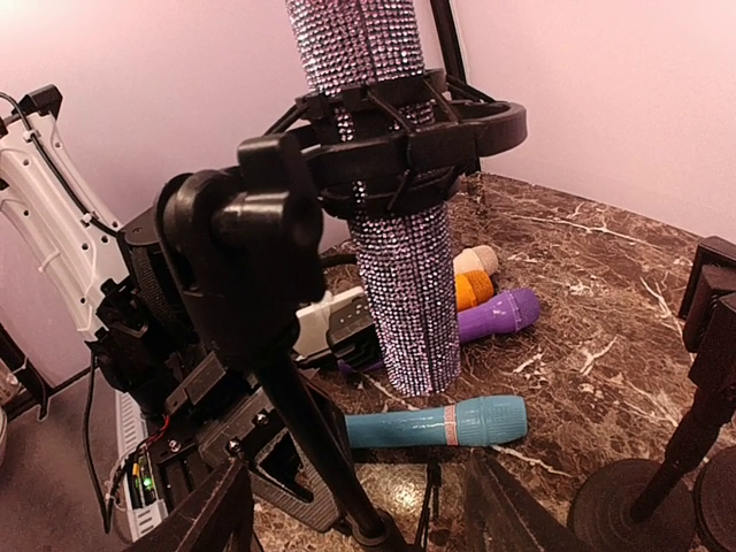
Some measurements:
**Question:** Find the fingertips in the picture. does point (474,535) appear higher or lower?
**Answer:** In the picture, point (474,535) appears lower than the fingertips.

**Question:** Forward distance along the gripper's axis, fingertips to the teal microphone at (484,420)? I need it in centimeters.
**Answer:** Looks like 15.9 cm.

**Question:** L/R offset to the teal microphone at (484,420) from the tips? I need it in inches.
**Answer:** It's 4.1 in to the right.

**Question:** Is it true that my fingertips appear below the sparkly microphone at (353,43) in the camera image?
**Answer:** Yes.

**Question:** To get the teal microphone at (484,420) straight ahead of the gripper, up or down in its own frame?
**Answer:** Shift down.

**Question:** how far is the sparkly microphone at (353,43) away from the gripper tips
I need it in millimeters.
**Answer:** Looks like 121 mm.

